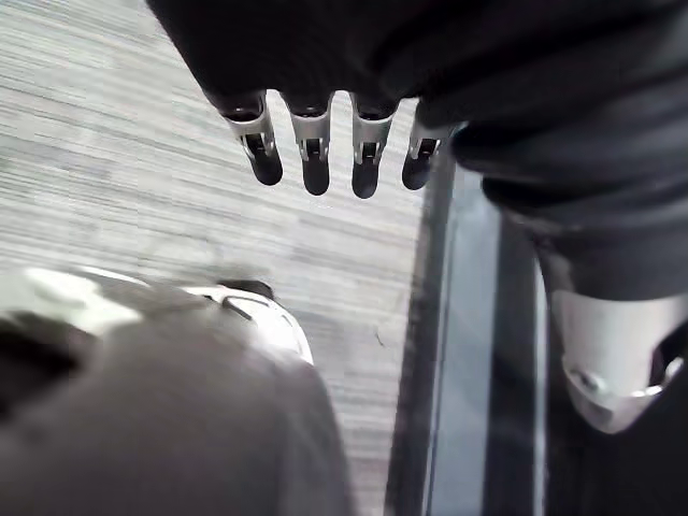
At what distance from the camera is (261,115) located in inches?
4.50

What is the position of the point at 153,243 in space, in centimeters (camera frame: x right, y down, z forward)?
(-32.3, -3.9, 52.6)

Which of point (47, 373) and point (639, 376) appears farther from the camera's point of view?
point (47, 373)

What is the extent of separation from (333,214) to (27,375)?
503 millimetres

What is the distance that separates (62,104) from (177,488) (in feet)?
2.111

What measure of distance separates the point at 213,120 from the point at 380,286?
0.419m

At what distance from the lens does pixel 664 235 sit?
0.067 metres

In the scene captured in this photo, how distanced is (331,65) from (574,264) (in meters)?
0.073

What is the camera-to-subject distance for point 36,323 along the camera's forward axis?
0.693ft

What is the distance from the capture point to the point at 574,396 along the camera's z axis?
11.7 cm

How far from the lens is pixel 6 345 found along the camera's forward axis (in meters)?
0.180

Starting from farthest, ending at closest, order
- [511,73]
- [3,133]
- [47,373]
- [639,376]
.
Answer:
[3,133]
[47,373]
[639,376]
[511,73]

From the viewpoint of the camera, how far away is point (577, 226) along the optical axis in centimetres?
7.1

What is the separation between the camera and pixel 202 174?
55.7cm

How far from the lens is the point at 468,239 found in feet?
1.874

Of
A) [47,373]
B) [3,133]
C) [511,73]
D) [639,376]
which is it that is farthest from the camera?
[3,133]

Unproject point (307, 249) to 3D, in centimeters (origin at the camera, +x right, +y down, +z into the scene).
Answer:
(-8.6, -3.3, 60.2)

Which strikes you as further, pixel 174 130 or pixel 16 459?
pixel 174 130

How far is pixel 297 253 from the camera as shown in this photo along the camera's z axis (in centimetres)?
59.5

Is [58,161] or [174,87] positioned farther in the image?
[174,87]

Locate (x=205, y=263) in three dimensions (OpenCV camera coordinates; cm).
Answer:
(-24.8, -0.7, 54.7)

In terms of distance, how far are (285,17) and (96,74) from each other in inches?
26.16

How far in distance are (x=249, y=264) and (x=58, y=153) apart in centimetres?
32.6
